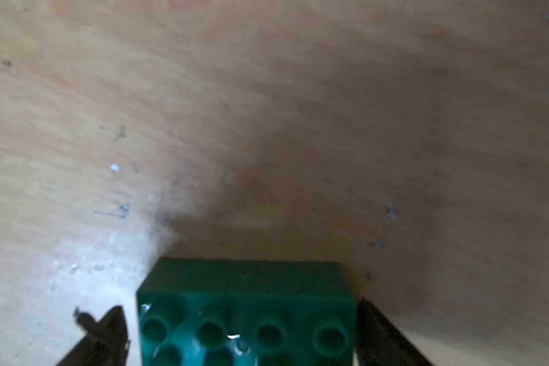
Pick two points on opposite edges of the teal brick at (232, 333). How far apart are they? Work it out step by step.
True size ≈ 5.9 cm
Endpoints: (140, 331), (353, 336)
Apparent size = sqrt((353 - 140)^2 + (336 - 331)^2) = 213 px
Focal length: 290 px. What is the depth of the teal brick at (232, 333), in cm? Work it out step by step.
Depth = focal length * true size / apparent size = 290 * 5.9 / 213 = 8.0 cm
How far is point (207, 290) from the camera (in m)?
0.08
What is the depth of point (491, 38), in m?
0.08
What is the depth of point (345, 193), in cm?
8.9
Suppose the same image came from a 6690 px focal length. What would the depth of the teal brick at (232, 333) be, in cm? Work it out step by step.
Depth = focal length * true size / apparent size = 6690 * 5.9 / 213 = 185.3 cm
